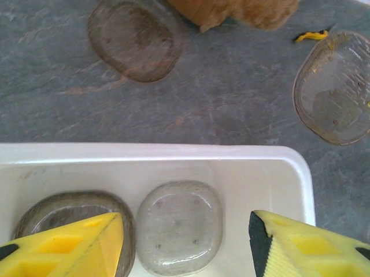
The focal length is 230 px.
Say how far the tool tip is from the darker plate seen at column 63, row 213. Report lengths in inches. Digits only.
10.4
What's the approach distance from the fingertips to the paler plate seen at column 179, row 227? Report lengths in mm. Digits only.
199
